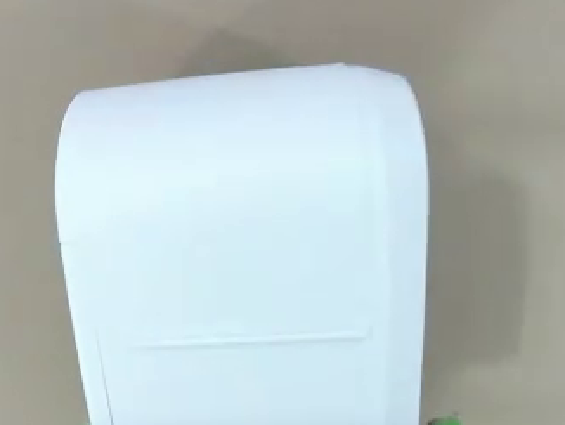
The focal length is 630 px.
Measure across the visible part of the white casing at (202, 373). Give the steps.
Physical span ~ 4.6 cm
Opposite edges: (84, 382), (419, 359)
Span in pixels = sqrt((419 - 84)**2 + (382 - 359)**2) = 336 px
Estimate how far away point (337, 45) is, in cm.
13.5
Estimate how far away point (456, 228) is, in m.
0.15
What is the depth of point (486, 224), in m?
0.15
